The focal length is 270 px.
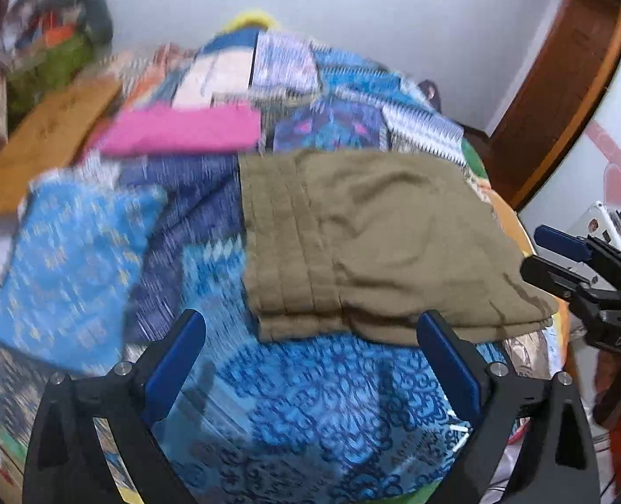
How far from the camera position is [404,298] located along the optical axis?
16.0cm

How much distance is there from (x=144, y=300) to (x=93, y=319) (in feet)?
0.170

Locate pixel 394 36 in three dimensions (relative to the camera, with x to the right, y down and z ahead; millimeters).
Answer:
(531, -1345, 1219)

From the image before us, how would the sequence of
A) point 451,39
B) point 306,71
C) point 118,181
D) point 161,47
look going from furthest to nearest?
point 451,39
point 161,47
point 306,71
point 118,181

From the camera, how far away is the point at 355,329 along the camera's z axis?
0.514 ft

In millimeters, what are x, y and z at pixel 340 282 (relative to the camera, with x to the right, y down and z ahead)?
(18, 18, 160)

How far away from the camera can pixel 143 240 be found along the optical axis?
229 mm

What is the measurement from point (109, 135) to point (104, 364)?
0.370m

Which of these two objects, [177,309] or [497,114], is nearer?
[177,309]

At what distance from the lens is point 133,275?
20.5 centimetres

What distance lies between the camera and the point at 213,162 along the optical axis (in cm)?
30.4

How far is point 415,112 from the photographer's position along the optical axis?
485 mm

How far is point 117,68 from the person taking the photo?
1.960 ft

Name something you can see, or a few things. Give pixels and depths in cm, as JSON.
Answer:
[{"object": "pants", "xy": [375, 236], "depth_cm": 18.9}]

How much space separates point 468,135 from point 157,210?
8.186ft

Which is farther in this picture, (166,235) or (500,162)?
(500,162)

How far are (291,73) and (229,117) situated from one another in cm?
27.9

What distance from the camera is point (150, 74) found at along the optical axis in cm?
64.6
